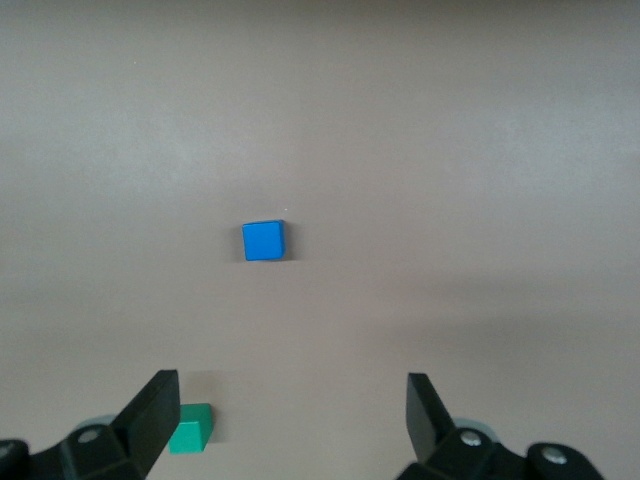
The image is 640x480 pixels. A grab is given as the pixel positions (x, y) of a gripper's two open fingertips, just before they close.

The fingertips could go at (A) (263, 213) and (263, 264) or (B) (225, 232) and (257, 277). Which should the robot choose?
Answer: A

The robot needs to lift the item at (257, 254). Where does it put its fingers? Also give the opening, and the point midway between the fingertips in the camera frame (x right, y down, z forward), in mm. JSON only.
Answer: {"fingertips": [[241, 240], [292, 237]], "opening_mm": 72, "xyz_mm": [-78, -4, 544]}

